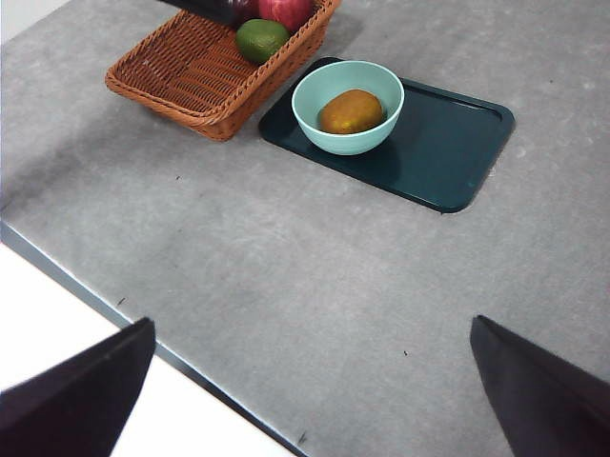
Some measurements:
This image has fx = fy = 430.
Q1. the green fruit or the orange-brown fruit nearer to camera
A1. the orange-brown fruit

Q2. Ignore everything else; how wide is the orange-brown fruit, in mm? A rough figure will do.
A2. 71 millimeters

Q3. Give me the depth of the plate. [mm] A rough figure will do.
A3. 478 millimeters

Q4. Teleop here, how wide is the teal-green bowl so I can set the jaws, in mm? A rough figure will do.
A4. 119 millimeters

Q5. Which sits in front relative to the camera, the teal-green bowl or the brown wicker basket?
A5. the teal-green bowl

